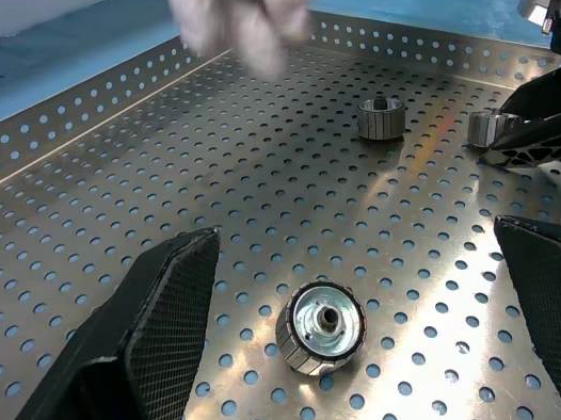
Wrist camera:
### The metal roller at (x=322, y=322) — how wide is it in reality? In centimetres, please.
About 4.1 centimetres

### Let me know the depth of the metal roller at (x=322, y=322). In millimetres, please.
About 185 millimetres

